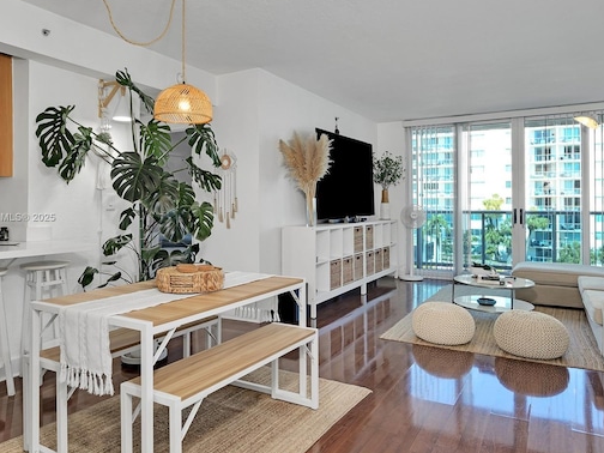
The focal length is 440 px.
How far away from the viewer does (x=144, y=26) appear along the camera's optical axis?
132 inches

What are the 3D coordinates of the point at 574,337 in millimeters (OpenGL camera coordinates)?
(2403, -977, -3999)

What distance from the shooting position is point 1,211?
331 cm

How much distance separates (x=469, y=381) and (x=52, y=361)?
2.53 metres

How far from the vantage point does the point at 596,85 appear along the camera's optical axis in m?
5.28

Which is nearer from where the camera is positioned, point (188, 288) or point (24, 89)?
point (188, 288)

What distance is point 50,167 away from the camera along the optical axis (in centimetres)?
320

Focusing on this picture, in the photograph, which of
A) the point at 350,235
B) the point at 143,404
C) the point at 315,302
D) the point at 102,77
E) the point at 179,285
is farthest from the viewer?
the point at 350,235

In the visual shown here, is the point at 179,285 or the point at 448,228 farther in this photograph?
the point at 448,228

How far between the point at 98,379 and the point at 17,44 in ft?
7.92

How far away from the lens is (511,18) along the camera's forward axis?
11.0ft

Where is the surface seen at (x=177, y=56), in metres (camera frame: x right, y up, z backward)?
(-1.17, 1.59, -4.05)

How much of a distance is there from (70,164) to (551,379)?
369cm

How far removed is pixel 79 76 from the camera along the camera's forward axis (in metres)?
3.47

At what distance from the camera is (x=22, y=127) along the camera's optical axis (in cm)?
317

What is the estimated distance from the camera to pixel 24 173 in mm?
3183

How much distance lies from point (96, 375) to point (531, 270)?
4.93 m

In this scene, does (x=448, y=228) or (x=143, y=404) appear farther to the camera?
(x=448, y=228)

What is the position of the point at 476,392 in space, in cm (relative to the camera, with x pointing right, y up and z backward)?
(110, -105, -285)

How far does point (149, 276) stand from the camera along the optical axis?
3.37 meters

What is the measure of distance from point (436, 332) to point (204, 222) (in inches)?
84.4

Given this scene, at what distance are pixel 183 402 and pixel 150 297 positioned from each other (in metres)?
0.62

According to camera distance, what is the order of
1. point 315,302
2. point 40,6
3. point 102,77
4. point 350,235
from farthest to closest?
point 350,235
point 315,302
point 102,77
point 40,6
